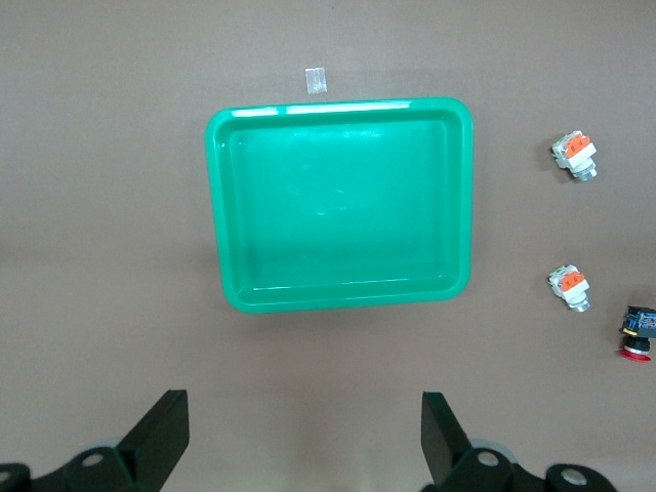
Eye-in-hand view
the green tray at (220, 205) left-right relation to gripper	left
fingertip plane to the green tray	339 millimetres
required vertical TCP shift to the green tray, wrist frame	up by 89 millimetres
